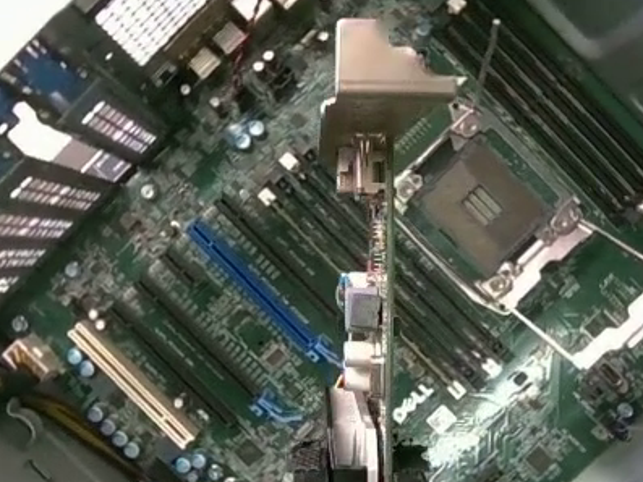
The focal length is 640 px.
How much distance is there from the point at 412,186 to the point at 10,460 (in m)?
0.233

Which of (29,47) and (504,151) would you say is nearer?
(29,47)

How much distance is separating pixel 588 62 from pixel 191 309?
248mm

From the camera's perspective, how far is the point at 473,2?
337mm

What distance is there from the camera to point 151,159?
345 millimetres

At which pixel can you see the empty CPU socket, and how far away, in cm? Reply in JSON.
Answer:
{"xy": [486, 209], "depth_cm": 34.1}

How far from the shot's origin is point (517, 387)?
0.339 metres

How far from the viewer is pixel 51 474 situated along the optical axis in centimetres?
29.1

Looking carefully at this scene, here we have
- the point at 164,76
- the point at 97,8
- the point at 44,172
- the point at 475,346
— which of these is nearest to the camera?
the point at 97,8

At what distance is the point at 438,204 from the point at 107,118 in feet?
0.556

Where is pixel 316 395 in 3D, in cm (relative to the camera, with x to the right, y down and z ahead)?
(-0.3, 8.4, 34.0)

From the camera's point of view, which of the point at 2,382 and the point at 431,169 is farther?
the point at 431,169

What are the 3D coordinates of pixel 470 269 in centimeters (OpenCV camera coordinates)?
(7.9, 1.5, 34.0)

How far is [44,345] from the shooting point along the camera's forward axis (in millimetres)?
341

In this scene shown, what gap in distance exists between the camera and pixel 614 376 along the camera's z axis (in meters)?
0.328

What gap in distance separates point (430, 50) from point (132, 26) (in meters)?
0.156

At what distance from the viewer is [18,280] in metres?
0.334

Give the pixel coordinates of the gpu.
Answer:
(365, 290)

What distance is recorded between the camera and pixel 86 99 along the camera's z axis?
0.239 m
